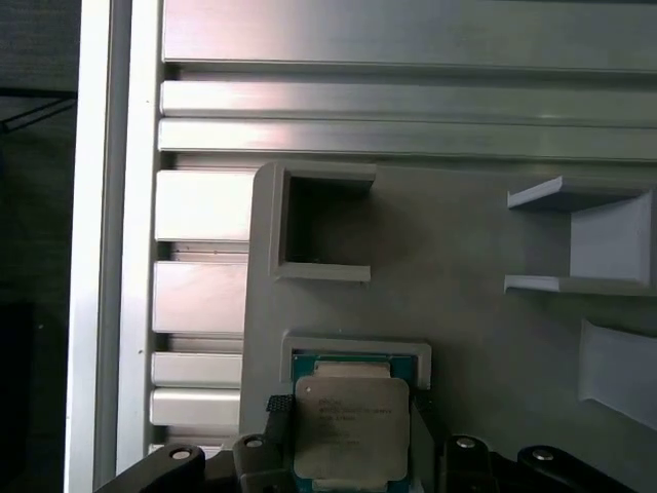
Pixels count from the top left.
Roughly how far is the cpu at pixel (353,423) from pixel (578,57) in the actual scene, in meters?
Around 0.184 m.
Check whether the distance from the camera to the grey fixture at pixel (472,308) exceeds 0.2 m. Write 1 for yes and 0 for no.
0
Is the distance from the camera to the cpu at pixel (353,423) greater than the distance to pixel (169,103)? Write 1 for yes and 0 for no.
0
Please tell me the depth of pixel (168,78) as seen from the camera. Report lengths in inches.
Around 7.3 in.
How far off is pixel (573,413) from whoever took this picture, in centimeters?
Around 16.9 cm.
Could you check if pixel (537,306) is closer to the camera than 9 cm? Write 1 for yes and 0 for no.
0
